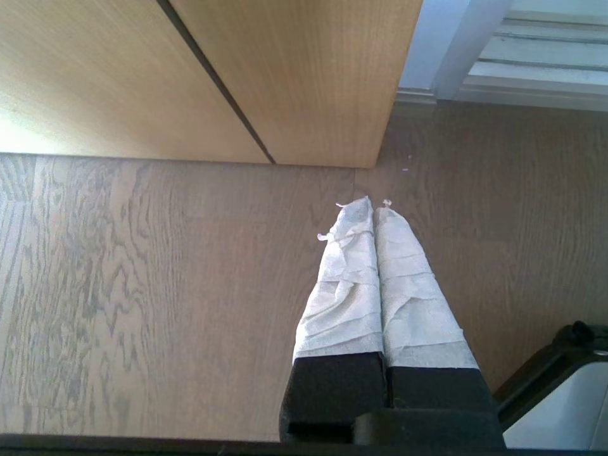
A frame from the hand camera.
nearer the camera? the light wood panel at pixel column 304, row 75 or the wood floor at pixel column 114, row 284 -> the light wood panel
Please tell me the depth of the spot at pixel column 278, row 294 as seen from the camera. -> roughly 26.6 inches
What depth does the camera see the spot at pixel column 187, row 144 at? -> roughly 23.3 inches
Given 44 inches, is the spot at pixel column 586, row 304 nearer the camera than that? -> yes
